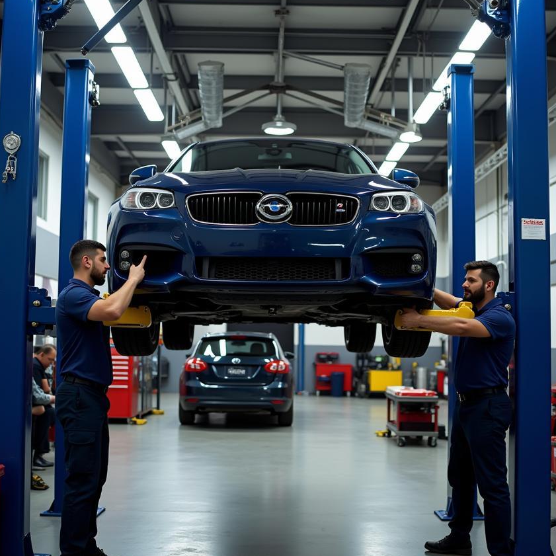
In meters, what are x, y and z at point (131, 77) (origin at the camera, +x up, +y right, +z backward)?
(2.50, -1.82, -8.85)

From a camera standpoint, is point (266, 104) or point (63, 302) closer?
point (63, 302)

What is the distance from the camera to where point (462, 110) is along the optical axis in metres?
5.24

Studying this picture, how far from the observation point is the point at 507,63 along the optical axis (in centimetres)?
426

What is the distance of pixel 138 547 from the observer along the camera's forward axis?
14.0 feet

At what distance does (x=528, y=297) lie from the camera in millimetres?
3973

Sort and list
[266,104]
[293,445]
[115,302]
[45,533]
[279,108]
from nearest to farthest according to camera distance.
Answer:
1. [115,302]
2. [45,533]
3. [293,445]
4. [279,108]
5. [266,104]

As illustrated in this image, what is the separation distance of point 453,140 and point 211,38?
258 inches

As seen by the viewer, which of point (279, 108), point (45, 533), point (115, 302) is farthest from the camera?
point (279, 108)

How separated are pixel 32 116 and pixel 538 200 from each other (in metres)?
2.93

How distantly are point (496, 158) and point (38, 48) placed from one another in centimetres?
1038

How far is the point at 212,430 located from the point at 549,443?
21.8 feet

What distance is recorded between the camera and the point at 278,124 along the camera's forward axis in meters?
10.4

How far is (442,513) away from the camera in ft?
16.9

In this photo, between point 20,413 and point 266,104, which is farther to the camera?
point 266,104

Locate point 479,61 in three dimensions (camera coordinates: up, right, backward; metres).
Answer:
(3.56, 3.31, -11.55)

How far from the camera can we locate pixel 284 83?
11.2 m

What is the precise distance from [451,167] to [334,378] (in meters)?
13.7

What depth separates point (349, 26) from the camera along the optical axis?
10.5 meters

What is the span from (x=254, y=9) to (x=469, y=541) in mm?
7957

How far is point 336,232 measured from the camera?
3.41 m

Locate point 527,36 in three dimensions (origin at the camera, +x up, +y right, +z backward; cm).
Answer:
(141, 145, -408)

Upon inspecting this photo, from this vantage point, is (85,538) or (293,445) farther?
(293,445)
